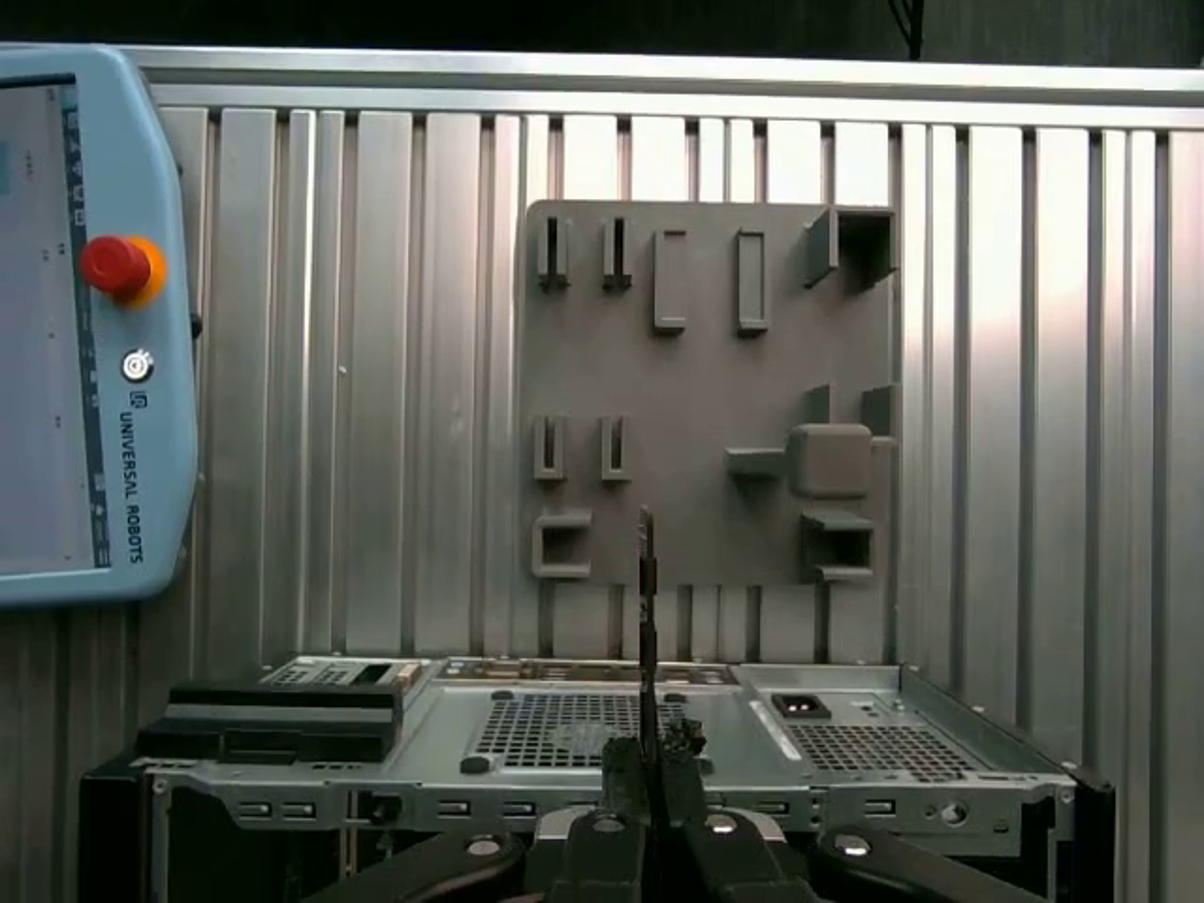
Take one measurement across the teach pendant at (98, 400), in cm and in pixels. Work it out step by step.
Physical span ≈ 29.1 cm
Endpoints: (98, 46), (98, 601)
Span in the image = 601 - 46 = 555 px
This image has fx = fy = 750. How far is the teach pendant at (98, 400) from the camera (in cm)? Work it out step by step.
Depth = focal length * physical span / span in the image = 750 * 29.1 / 555 = 39.3 cm
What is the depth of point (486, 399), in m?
0.427
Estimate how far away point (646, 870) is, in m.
0.100
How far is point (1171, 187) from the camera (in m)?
0.435
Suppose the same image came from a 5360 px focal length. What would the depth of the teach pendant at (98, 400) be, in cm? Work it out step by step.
Depth = focal length * physical span / span in the image = 5360 * 29.1 / 555 = 281.0 cm
